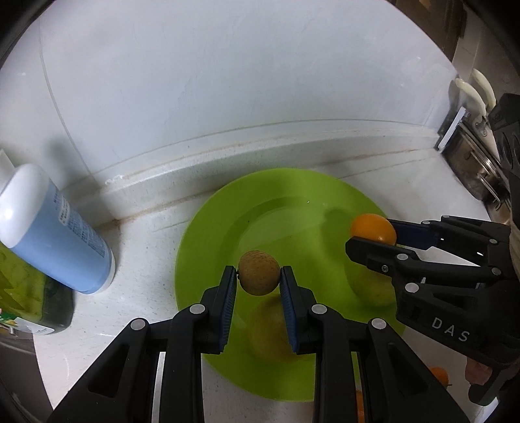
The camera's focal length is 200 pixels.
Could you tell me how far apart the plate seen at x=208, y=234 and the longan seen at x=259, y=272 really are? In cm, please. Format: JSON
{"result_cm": 7}
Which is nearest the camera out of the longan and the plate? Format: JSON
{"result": "longan"}
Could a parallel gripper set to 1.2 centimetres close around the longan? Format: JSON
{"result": false}
